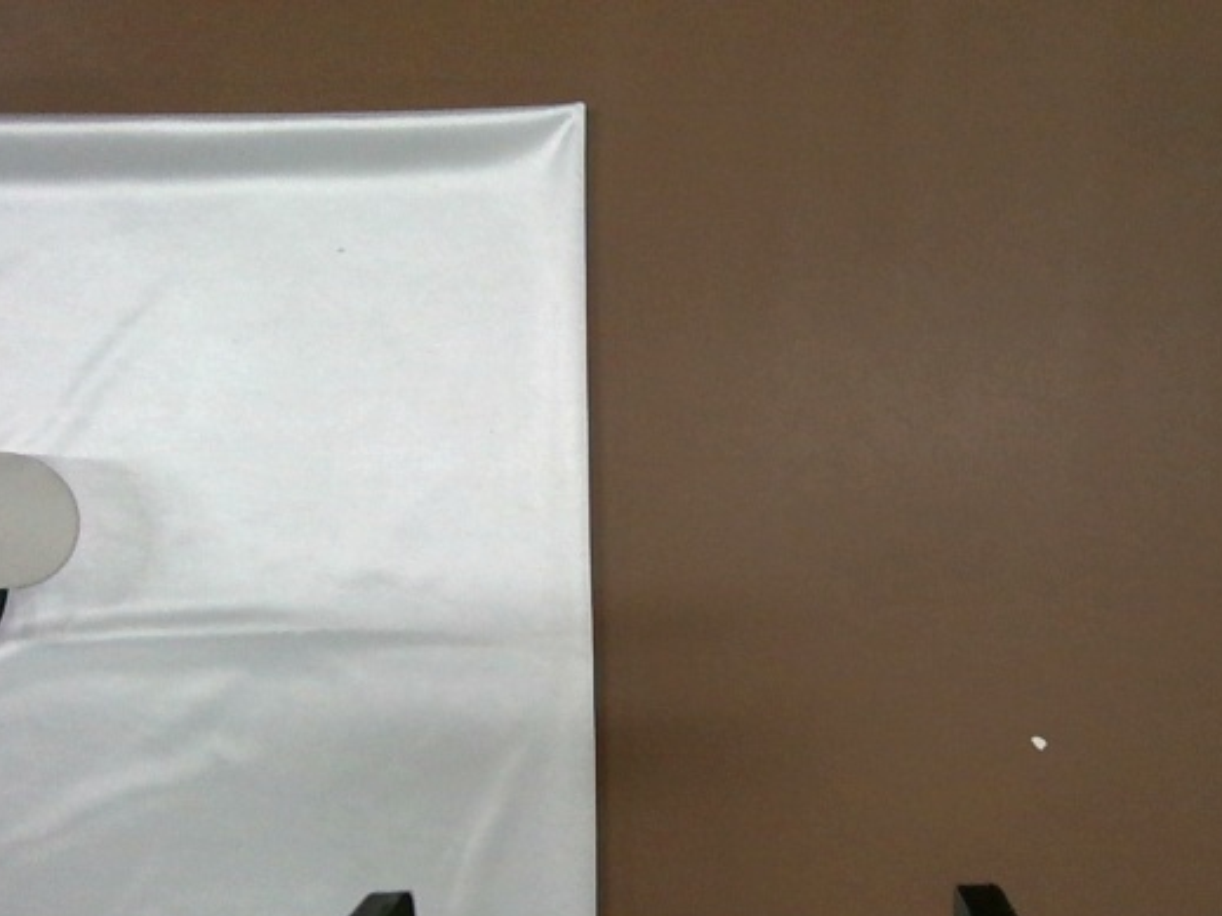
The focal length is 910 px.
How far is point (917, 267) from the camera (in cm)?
57.6
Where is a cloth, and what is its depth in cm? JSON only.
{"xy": [290, 693], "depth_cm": 60.4}
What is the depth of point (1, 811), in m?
0.61
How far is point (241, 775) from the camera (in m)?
0.61
